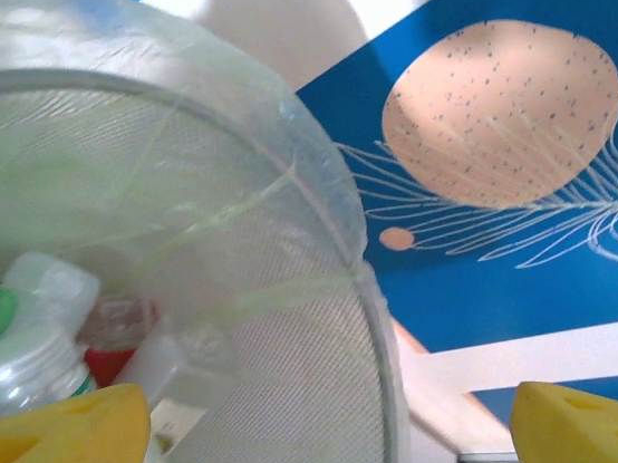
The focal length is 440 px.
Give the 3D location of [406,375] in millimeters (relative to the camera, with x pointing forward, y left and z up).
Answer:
(677, -153, -226)

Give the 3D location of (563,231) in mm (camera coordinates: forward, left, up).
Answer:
(403, -240, 0)

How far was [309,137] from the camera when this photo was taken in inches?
9.58

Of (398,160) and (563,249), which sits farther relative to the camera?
(563,249)

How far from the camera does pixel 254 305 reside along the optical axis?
0.29 meters

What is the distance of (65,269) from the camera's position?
11.28 inches

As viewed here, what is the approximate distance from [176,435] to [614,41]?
386mm

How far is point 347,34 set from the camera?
319mm

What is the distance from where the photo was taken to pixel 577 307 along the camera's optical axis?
47.5cm

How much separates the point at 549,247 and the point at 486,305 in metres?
0.12

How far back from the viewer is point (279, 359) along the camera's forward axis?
28.5 cm

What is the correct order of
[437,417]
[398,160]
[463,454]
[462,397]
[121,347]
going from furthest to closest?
[463,454] > [437,417] > [462,397] > [398,160] > [121,347]

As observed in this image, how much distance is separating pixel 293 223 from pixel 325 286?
0.139 ft

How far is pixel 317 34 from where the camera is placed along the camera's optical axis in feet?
1.06

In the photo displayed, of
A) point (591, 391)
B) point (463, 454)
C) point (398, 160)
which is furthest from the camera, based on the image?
point (463, 454)

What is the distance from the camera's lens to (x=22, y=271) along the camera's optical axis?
0.895ft

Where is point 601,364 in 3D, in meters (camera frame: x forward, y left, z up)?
(0.542, -0.376, -0.170)

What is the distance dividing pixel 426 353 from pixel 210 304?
0.41 metres

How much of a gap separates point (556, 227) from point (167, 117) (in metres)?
0.36

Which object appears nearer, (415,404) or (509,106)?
(509,106)

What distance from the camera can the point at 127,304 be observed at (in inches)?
12.85

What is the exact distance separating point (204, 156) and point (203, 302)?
11.9cm

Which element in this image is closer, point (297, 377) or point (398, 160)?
point (297, 377)
